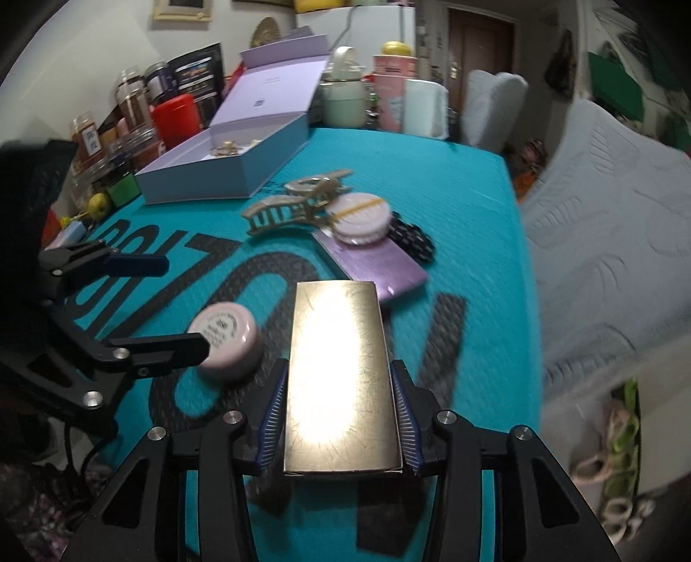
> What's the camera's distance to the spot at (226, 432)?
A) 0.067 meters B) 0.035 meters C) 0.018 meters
A
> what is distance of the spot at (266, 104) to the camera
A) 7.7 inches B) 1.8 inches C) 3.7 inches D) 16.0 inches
D
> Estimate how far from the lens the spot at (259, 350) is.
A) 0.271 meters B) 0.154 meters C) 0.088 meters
B
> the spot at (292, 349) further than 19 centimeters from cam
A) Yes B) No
B
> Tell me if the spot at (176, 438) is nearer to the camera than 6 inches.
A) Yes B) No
A
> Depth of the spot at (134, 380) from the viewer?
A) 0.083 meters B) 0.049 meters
A
